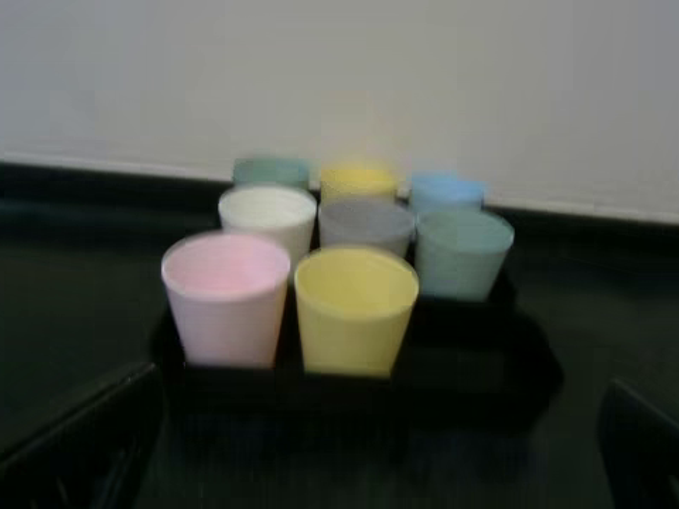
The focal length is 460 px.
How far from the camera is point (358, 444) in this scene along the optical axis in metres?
0.287

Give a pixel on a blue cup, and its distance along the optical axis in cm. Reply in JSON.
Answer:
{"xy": [447, 190], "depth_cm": 47.0}

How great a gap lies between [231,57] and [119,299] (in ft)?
0.856

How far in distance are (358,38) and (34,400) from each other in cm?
40.3

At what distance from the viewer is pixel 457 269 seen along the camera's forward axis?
0.352 m

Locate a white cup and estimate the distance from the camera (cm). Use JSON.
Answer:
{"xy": [268, 212], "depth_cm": 39.4}

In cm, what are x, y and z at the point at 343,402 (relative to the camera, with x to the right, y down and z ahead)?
(0.3, 9.4, 29.0)

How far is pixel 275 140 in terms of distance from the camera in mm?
506

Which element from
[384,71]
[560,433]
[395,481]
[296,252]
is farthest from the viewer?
[384,71]

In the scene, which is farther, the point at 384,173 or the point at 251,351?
the point at 384,173

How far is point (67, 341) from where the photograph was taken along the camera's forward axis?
347 millimetres

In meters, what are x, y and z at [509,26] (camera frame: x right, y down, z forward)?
(0.164, -0.219, 0.430)

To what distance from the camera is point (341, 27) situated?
17.64 inches

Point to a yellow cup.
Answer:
(355, 306)

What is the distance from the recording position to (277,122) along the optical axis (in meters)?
0.496

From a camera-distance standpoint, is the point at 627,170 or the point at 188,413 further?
the point at 627,170

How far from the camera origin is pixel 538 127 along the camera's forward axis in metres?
0.477

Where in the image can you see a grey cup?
(367,224)

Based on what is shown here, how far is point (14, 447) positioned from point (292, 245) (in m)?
0.292

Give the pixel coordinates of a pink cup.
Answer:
[228, 296]

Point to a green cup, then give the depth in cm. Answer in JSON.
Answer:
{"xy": [463, 253], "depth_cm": 34.6}

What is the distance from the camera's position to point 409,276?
0.937 ft

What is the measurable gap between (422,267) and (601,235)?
295mm
